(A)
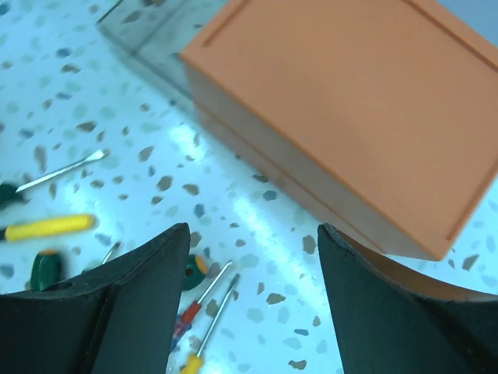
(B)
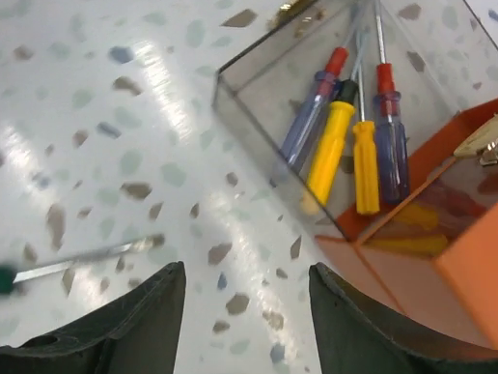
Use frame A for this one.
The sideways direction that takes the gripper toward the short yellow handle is left.
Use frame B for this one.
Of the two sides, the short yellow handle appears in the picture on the right.
